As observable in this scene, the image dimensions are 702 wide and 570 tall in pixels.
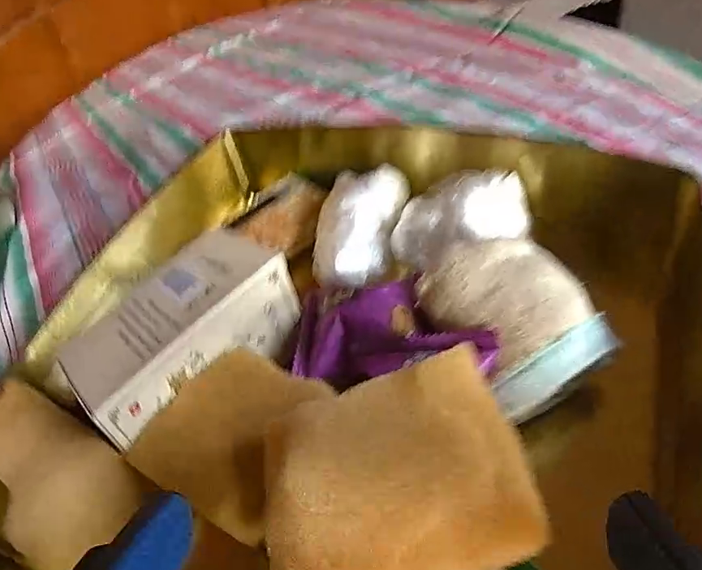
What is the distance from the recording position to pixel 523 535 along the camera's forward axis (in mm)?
98

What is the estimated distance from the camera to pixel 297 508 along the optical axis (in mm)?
111

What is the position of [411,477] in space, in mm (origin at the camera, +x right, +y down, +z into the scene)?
(14, 44, 109)

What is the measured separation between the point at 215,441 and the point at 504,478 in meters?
0.098

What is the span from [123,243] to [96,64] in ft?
2.180

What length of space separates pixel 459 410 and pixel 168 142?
0.401m

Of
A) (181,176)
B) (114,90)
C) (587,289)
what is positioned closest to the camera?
(587,289)

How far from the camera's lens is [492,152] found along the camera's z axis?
0.797 feet

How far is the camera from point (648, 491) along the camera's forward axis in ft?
0.487

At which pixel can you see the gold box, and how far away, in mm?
(645, 201), 214 mm

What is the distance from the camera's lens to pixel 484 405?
11.6 cm

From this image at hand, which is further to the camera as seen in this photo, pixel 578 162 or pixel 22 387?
pixel 578 162

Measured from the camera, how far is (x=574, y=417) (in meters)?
0.178

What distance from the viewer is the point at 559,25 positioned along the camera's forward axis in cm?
41.0

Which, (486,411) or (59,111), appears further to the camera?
(59,111)

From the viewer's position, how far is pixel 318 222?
24.7 cm

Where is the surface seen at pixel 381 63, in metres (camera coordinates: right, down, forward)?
(0.025, -0.215, 0.449)

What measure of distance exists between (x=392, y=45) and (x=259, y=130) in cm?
26.2
